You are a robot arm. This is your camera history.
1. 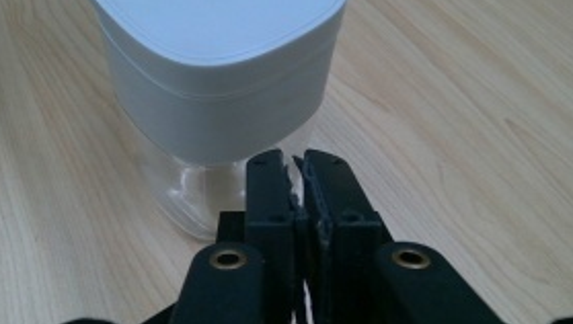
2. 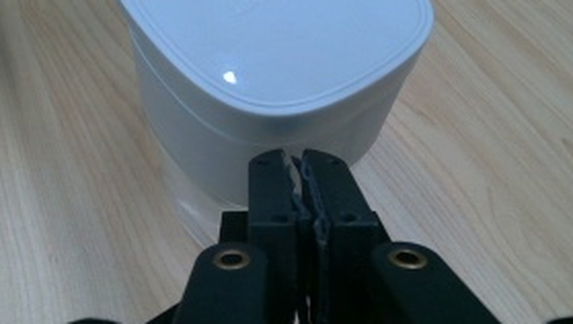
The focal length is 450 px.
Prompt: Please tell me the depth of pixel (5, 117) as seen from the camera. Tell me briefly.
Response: Roughly 21.7 cm from the viewpoint.

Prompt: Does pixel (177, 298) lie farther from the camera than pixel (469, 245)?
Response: No.

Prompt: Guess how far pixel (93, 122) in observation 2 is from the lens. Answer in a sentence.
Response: That's 22.3 cm.

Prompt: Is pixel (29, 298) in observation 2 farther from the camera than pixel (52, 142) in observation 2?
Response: No.

